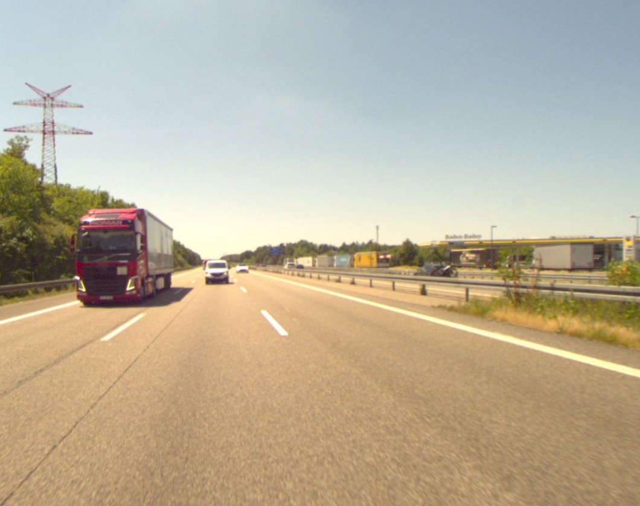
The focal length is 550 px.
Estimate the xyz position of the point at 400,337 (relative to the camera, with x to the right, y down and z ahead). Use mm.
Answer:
(1460, 1741, 11714)

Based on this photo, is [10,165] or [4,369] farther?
[10,165]

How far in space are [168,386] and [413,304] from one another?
13170mm

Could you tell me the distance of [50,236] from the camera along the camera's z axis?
126 feet

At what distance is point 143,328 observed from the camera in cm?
1369

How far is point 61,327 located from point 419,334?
9255 millimetres

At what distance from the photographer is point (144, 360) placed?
357 inches

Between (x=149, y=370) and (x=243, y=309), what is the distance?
35.1 feet

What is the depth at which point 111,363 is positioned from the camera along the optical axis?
8694mm

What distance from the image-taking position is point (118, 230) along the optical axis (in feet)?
65.7

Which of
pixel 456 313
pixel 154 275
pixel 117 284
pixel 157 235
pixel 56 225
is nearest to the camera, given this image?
pixel 456 313

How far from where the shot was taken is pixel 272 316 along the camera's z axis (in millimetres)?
16271

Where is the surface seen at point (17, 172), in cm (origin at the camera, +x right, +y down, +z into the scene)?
(-2193, -577, 3621)

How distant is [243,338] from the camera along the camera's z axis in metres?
11.6

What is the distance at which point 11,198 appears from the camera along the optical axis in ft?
112

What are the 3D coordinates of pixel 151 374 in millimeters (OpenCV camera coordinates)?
(-2602, 1834, 7907)

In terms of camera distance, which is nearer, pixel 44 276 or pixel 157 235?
pixel 157 235

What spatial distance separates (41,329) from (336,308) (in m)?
9.30

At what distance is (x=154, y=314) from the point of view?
56.2ft

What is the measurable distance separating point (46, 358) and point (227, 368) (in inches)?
142

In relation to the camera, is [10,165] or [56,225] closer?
[10,165]

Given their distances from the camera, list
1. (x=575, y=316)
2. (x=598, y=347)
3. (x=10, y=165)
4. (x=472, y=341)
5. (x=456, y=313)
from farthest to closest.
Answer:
(x=10, y=165)
(x=456, y=313)
(x=575, y=316)
(x=472, y=341)
(x=598, y=347)

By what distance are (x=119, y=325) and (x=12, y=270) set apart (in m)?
20.6
